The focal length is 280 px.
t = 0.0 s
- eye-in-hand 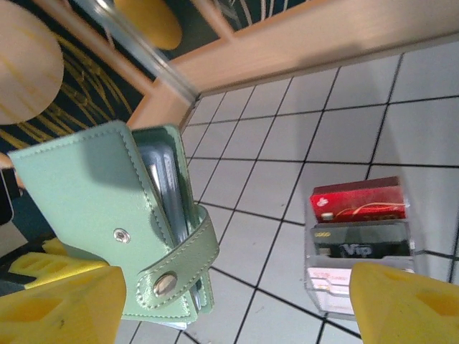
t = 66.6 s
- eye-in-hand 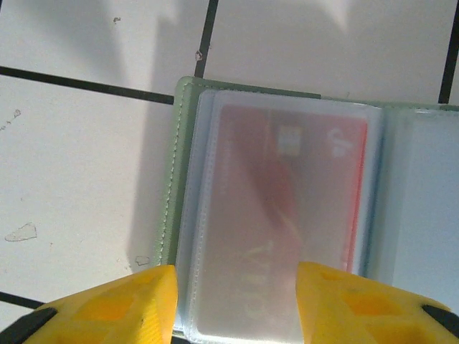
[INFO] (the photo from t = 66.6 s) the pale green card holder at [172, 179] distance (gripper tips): 0.049 metres.
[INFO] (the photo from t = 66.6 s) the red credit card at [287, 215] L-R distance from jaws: Right 0.019 metres.
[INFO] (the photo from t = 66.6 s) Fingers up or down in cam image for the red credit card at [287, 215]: Up.
